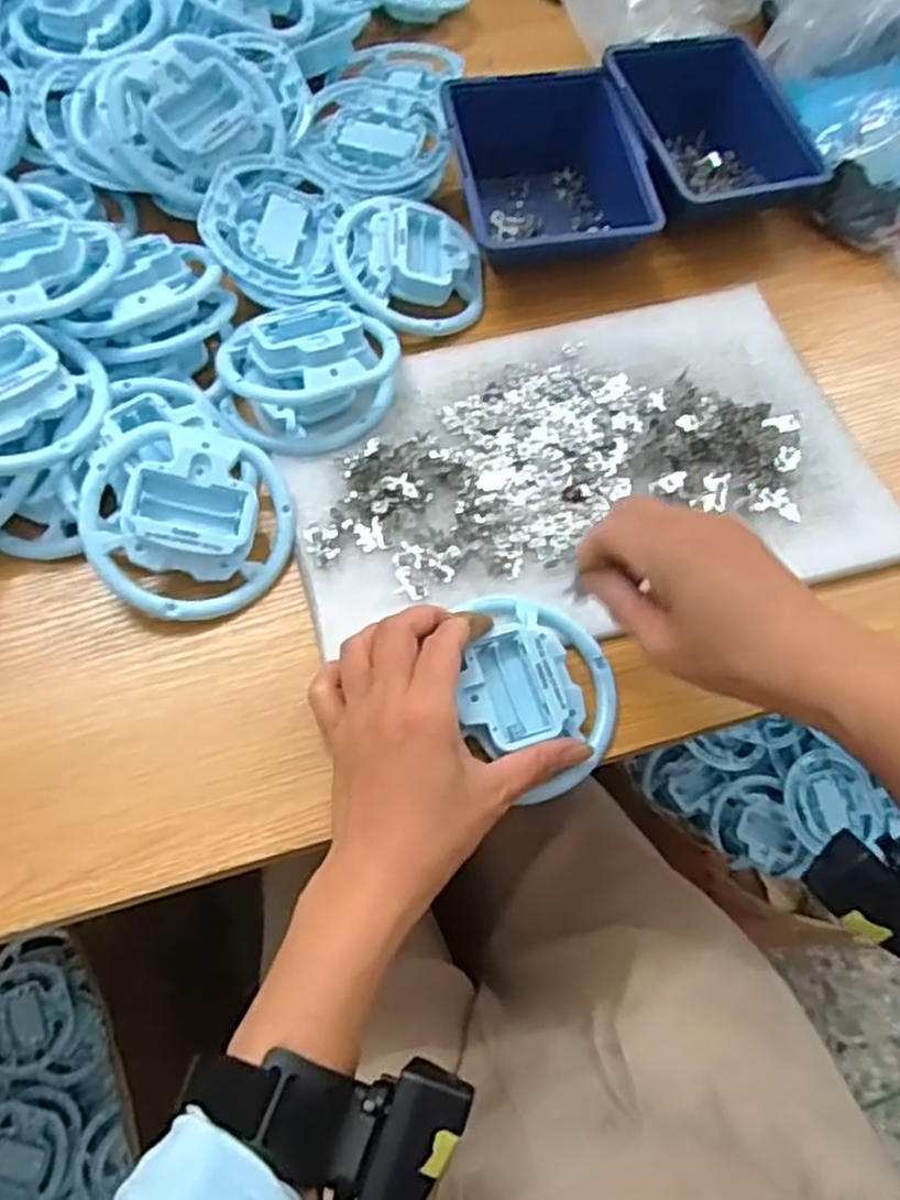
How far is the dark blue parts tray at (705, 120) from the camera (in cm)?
56.4
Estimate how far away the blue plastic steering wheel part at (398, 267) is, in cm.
51.2
